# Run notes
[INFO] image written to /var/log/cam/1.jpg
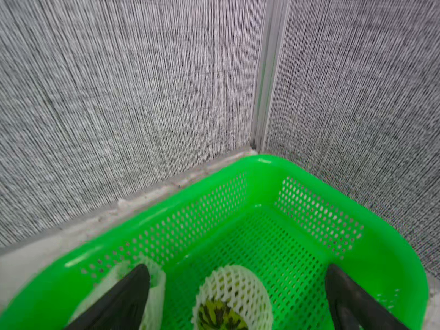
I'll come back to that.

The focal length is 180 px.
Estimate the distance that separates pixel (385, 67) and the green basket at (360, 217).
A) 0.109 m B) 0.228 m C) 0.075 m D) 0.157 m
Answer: B) 0.228 m
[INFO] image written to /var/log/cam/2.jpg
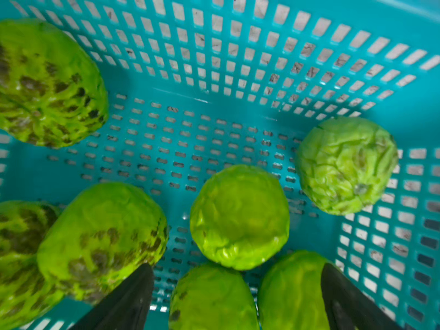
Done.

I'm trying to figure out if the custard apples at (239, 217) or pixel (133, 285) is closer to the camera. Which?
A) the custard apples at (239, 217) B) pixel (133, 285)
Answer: B) pixel (133, 285)
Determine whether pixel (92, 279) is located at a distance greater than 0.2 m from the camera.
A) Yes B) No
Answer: B) No
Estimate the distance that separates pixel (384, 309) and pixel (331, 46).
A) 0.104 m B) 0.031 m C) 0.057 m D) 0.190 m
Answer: D) 0.190 m
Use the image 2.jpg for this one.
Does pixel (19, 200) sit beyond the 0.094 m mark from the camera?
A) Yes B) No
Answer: A) Yes
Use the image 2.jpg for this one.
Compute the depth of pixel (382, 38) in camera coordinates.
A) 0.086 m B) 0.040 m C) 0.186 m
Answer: A) 0.086 m
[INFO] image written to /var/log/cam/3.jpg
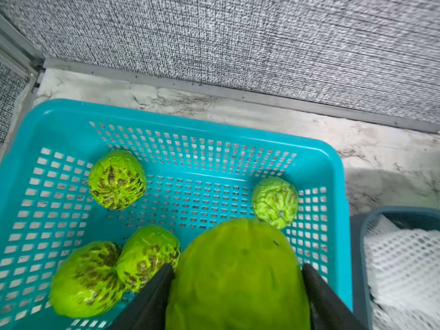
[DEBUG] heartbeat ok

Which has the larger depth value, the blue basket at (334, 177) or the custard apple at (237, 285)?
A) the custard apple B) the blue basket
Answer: B) the blue basket
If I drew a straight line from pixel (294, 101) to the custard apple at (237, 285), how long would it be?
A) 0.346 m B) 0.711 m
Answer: A) 0.346 m
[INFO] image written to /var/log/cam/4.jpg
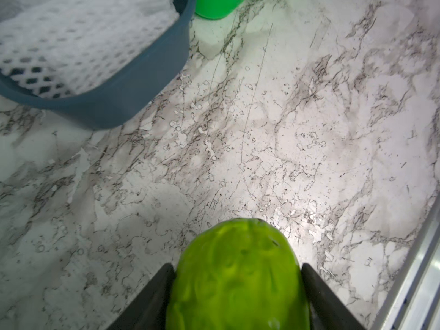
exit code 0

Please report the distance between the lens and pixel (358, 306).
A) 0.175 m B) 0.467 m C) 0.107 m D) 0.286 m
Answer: A) 0.175 m
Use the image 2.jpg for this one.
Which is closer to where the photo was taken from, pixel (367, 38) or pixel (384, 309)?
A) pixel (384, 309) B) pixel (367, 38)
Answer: B) pixel (367, 38)
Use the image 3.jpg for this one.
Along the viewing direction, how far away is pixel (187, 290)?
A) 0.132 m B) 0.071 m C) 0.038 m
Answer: B) 0.071 m
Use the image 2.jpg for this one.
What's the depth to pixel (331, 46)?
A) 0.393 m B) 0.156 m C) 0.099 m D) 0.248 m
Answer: C) 0.099 m
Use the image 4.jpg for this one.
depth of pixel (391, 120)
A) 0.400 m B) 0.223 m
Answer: B) 0.223 m
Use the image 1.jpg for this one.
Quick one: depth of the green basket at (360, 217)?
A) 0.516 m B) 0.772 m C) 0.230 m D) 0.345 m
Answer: C) 0.230 m
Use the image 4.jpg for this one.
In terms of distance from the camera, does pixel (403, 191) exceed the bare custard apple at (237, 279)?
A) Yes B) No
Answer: A) Yes
